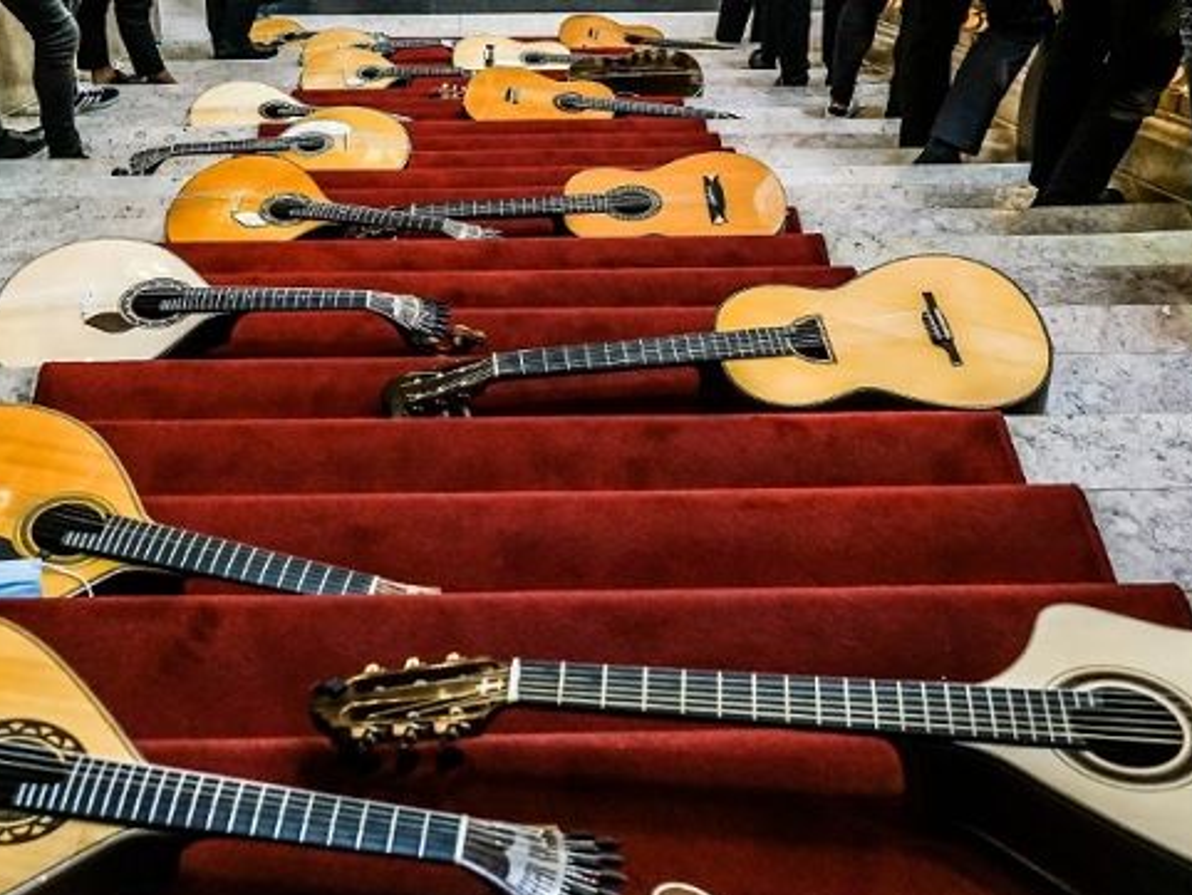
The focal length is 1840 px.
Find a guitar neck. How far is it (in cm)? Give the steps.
Location: (811, 700)
Edges: (509, 680), (1089, 725)
Apparent size = sqrt((1089 - 509)^2 + (725 - 680)^2) = 582 px
True size: about 51.9 cm
Distance = focal length * true size / apparent size = 1840 * 51.9 / 582 = 164.1 cm
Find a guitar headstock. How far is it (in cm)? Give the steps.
Location: (410, 702)
Edges: (311, 717), (506, 687)
Apparent size = sqrt((506 - 311)^2 + (717 - 687)^2) = 197 px
True size: about 18.0 cm
Distance = focal length * true size / apparent size = 1840 * 18.0 / 197 = 168.1 cm
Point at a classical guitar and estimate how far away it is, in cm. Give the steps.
Location: (816, 345)
Edges: (390, 385), (1044, 326)
Apparent size = sqrt((1044 - 390)^2 + (385 - 326)^2) = 657 px
True size: about 86.6 cm
Distance = focal length * true size / apparent size = 1840 * 86.6 / 657 = 242.5 cm
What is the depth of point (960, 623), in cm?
186.7
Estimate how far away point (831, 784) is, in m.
1.718
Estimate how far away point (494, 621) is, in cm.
188.4
